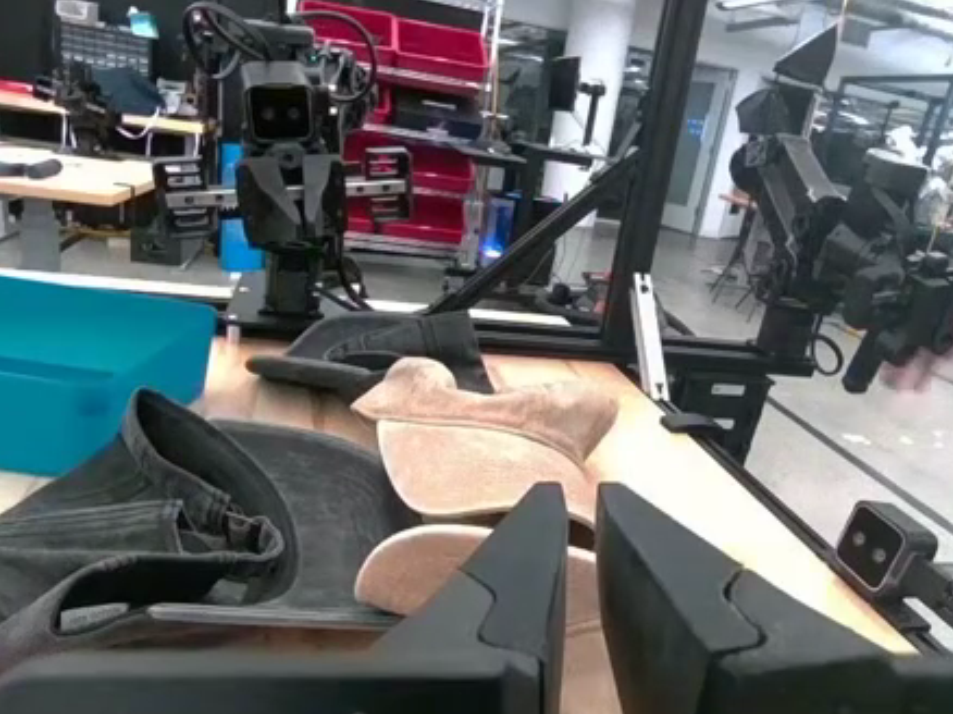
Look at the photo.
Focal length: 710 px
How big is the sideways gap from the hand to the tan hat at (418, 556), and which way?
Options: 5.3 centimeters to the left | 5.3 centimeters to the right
5.3 centimeters to the left
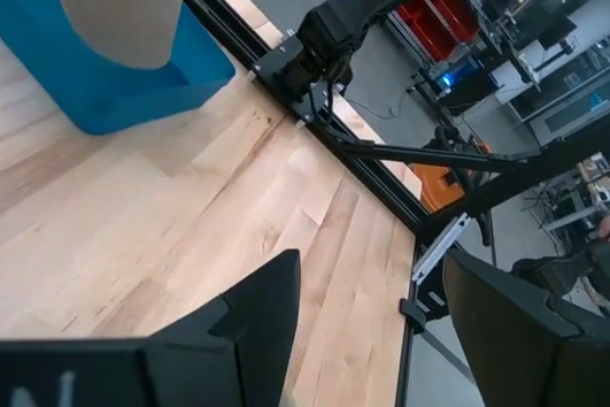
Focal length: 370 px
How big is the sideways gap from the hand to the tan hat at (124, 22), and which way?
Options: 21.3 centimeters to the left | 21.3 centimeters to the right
21.3 centimeters to the left
